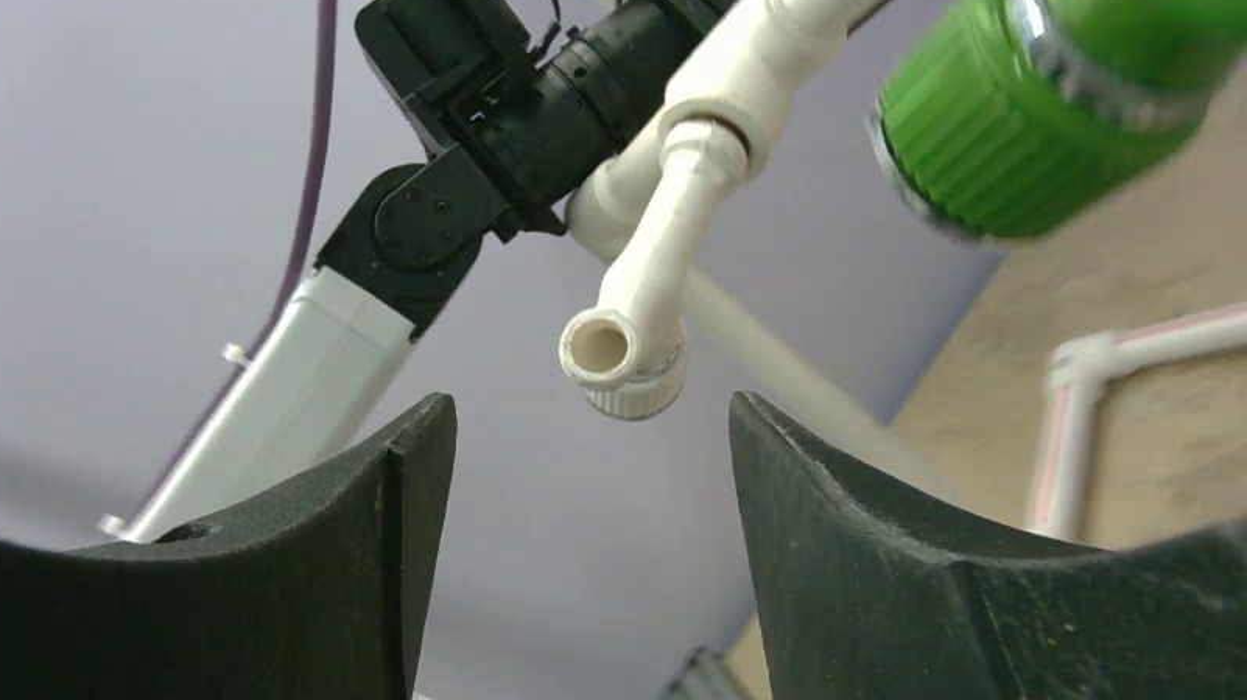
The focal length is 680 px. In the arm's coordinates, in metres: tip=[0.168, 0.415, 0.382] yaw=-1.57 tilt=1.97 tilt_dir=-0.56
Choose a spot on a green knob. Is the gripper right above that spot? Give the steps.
Green knob: at (1048, 94)
Going straight down, the gripper lands: below the picture
Gap right in the picture: about 0.087 m
Gap up in the picture: about -0.046 m (measured parallel to the ground, though from here the point appears above the landing spot)
Picture right, in the arm's axes = (cos(yaw), sin(yaw)) = (cos(-1.57), sin(-1.57)) = (0.001, -1.000)
Picture up, in the arm's axes = (-sin(yaw), cos(yaw)) = (1.000, 0.001)
Move = gap right * picture right + gap up * picture up = 0.087 * (0.001, -1.000) + (-0.046) * (1.000, 0.001) = (-0.046, -0.087) m
New position = tip + move = (0.168, 0.415) + (-0.046, -0.087) = (0.122, 0.328) m
Distance to move = sqrt((-0.046)^2 + (-0.087)^2) = 0.098 m
Lined up (within 0.02 m)? 0.098 >= 0.02, so no
